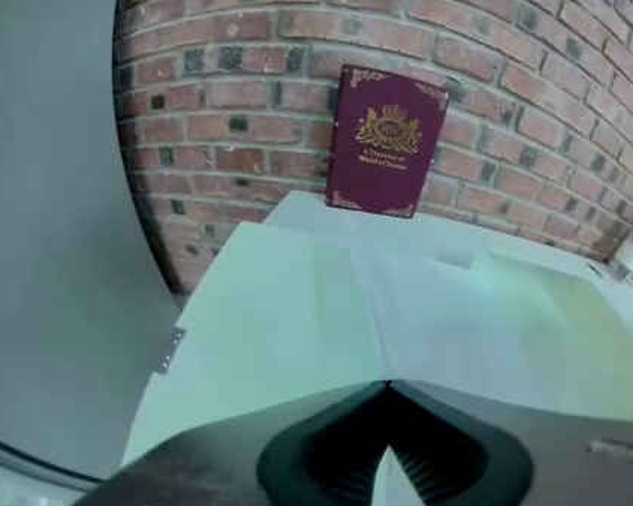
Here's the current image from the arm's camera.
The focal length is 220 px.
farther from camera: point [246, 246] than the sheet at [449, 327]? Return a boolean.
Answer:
True
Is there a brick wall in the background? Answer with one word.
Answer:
Yes
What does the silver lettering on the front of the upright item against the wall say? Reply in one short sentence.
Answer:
The lettering is gold rather than silver, and it reads "A Treasury of World's Classics".
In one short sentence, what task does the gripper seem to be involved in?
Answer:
It seems to be approaching a book propped against a wall, perhaps to pick it up.
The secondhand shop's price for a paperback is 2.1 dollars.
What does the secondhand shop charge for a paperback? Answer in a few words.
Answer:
2.1 dollars
